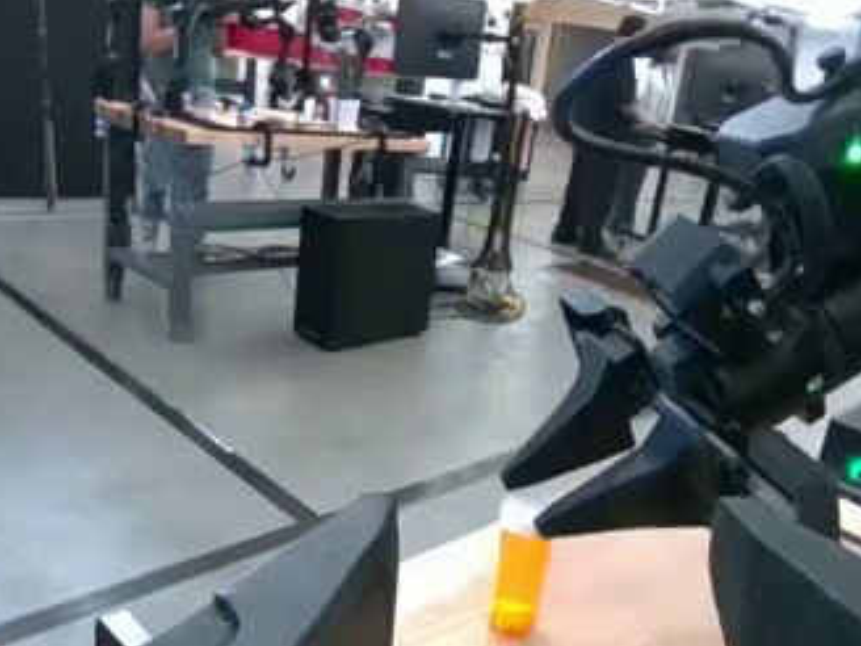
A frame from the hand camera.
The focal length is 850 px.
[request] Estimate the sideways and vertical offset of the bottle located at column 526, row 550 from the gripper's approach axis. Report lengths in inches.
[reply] right by 0.1 in, down by 5.4 in
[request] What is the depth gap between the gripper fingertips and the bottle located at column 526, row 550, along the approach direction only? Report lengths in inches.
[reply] 9.1 in
